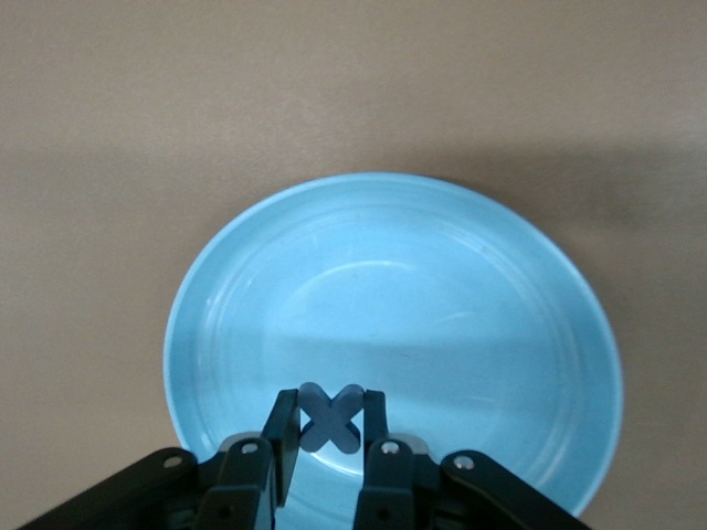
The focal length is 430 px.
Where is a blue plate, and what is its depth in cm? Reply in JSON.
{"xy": [403, 286], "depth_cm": 19.5}
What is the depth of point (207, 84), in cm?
19.1
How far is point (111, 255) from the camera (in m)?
0.219
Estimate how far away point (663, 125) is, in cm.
16.7
